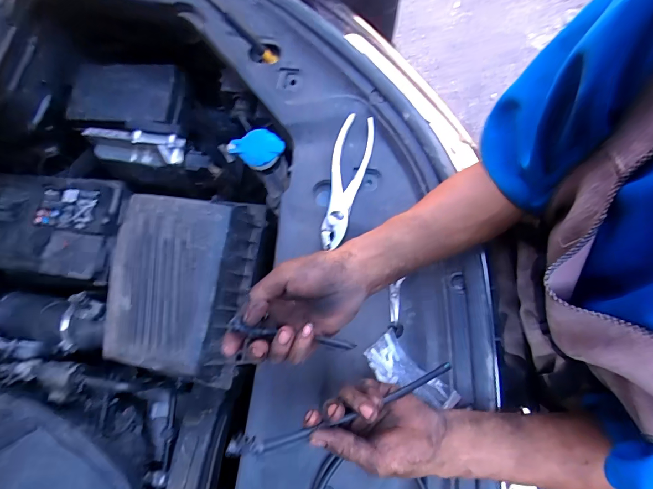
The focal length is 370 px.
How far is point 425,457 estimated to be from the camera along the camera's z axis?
324 mm

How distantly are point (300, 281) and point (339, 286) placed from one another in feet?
0.122

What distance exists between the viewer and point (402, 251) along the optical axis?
14.54 inches

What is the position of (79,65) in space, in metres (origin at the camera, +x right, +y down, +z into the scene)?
(-0.452, -0.328, 0.676)

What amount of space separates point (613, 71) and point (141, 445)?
2.533ft

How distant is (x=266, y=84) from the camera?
0.540 metres

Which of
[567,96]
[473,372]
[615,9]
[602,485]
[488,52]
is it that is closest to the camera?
[615,9]

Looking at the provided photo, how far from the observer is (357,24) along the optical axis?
569mm

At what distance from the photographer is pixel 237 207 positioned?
60.0cm

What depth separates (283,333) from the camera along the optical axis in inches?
12.94

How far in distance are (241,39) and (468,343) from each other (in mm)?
528

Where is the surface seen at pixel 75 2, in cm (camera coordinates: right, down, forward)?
(-39.9, -38.5, 58.7)

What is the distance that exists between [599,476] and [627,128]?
295 mm

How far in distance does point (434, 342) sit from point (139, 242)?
435mm

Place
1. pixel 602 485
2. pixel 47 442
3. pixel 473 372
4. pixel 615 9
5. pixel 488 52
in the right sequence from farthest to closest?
pixel 488 52 → pixel 47 442 → pixel 473 372 → pixel 602 485 → pixel 615 9

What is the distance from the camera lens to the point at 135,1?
0.581 m

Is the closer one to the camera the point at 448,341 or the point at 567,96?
the point at 567,96

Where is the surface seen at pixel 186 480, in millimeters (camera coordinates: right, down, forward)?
(-201, 340, 531)

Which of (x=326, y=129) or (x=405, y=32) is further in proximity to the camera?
(x=405, y=32)

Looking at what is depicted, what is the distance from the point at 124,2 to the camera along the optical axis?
587 mm

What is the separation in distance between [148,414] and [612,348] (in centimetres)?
73.2

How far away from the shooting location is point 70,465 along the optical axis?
1.682ft
